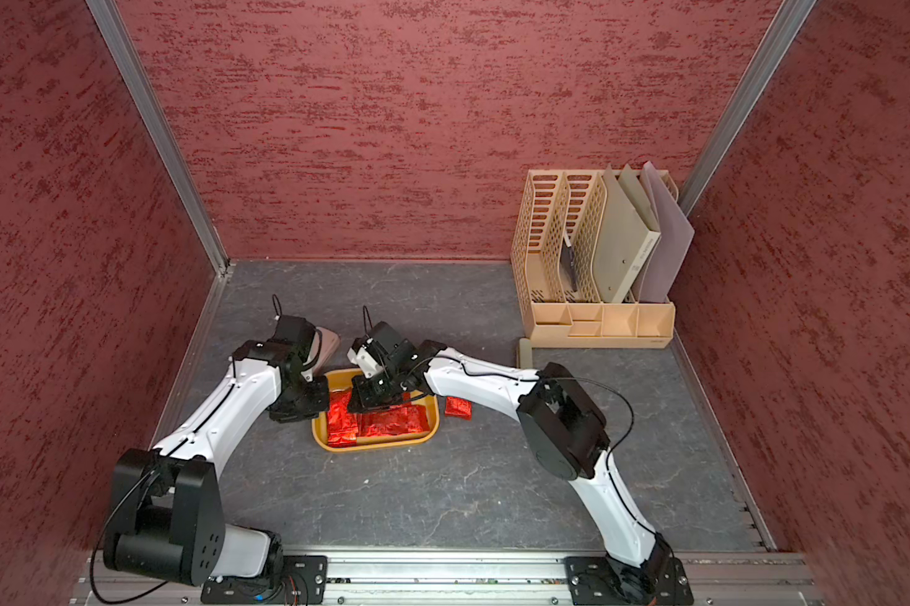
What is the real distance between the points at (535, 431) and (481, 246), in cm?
75.8
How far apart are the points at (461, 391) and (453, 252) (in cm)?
65.3
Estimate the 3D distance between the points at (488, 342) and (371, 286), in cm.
34.1
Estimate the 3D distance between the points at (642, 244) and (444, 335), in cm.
46.8
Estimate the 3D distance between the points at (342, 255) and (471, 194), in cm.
40.6
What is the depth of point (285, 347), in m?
0.638
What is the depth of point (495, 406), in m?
0.627
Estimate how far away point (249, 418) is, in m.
0.548
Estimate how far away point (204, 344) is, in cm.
108.4
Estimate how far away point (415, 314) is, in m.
1.127
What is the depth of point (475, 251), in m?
1.254
